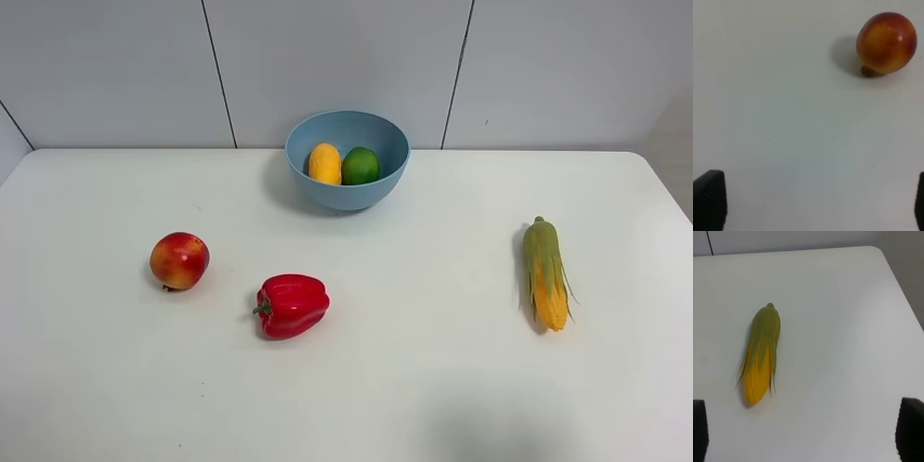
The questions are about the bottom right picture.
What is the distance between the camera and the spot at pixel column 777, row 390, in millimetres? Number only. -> 437
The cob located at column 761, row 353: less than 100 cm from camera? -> yes
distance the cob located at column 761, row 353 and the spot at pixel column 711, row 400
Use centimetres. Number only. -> 10.0
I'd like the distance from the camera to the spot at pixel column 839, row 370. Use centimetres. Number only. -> 46.3
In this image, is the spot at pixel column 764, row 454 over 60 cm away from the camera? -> no
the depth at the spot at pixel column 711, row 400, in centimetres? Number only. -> 42.3
